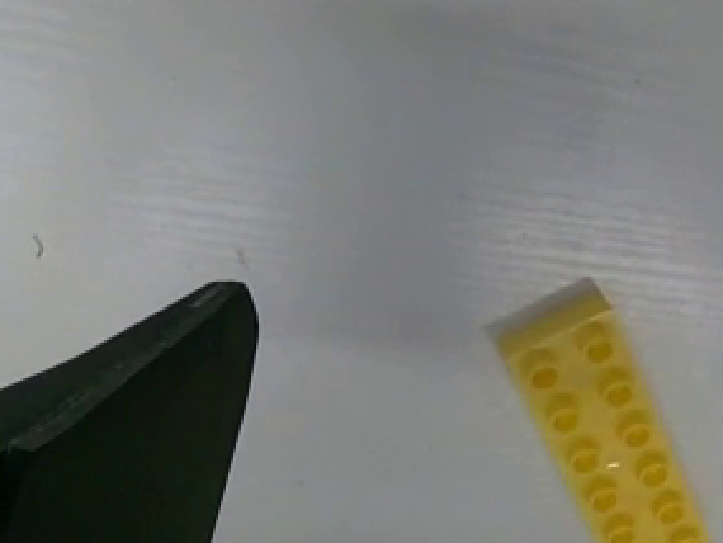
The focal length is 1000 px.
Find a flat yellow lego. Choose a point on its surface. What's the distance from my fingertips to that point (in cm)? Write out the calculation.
Where the fingertips would meet: at (469, 311), depth ~ 14.9 cm
Flat yellow lego: at (607, 463), depth ~ 28.0 cm
Forward = object depth - fingertip depth = 28.0 - 14.9 = 13.1 cm
Right of the fingertips ~ 3.3 cm
Down from the fingertips ~ 5.7 cm
Distance = sqrt(forward**2 + right**2 + down**2) = sqrt(13.1**2 + 3.3**2 + 5.7**2) = 14.7 cm
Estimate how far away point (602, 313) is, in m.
0.263
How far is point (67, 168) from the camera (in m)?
0.223
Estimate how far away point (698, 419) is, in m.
0.294
